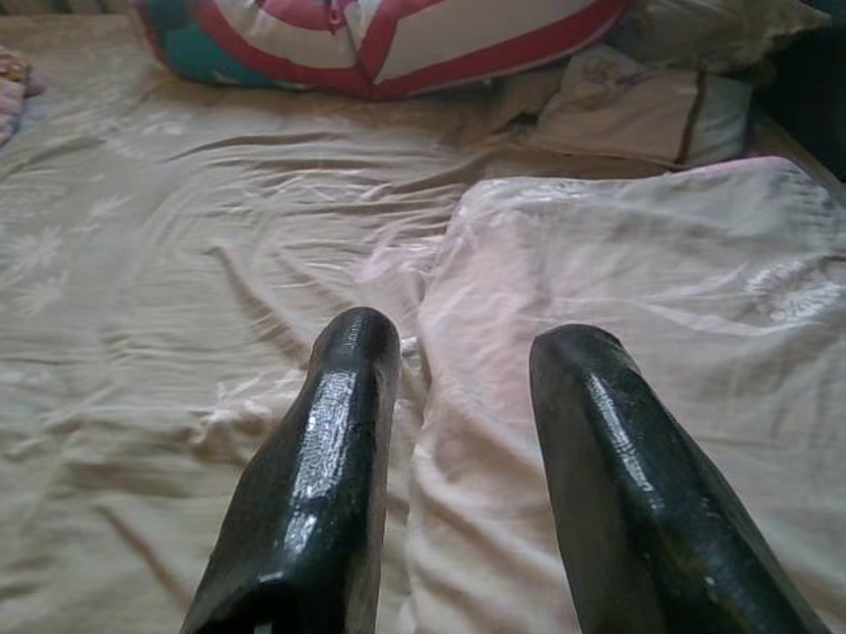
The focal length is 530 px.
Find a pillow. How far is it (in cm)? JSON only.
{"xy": [715, 36], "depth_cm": 75.1}
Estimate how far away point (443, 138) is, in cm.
82.1
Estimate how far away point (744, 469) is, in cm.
29.7
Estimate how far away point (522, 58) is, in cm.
74.6
